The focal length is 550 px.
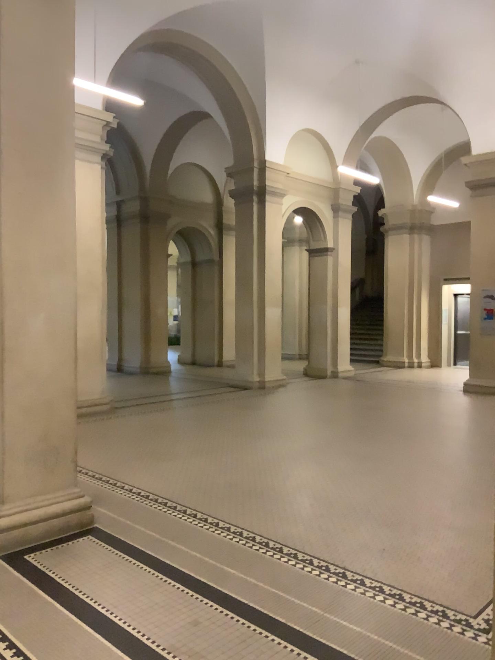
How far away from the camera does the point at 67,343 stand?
398cm

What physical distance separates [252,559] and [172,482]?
5.16 ft

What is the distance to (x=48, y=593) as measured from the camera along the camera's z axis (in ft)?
10.1

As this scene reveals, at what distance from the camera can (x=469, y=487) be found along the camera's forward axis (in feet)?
15.8

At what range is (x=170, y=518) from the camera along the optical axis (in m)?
4.16

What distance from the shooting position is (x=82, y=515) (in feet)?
13.1

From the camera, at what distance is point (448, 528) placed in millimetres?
3979

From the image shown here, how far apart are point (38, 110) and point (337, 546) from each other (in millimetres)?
3606

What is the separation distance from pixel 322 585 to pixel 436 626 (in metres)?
0.65

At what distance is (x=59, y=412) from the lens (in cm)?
396

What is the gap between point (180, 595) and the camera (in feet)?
9.95

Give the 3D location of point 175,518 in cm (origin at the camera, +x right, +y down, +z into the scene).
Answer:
(-54, 148, 416)

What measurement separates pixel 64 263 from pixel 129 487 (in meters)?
2.03

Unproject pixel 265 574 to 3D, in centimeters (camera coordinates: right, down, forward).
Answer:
(11, 149, 327)

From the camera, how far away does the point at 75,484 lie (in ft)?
13.7

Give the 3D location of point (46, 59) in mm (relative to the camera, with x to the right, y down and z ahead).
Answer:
(-1399, -1843, 3855)

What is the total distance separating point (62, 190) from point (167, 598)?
2.77 m
